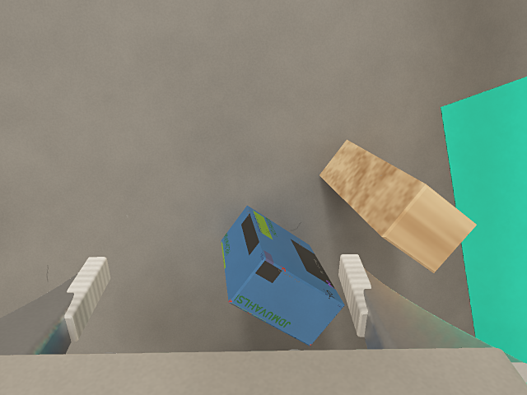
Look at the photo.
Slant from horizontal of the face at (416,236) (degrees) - 0 deg
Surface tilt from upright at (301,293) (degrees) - 90 deg
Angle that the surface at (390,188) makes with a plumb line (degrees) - 0 deg
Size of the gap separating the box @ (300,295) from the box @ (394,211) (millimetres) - 34 mm
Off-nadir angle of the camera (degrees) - 21 deg
